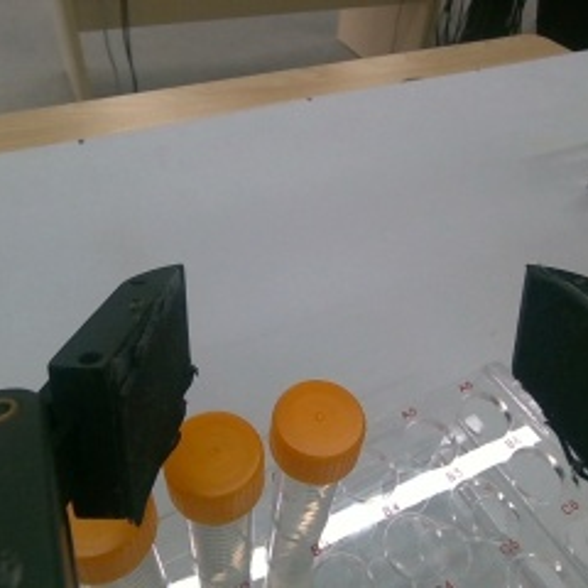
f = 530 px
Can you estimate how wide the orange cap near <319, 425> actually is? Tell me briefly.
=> Looks like 2.0 cm.
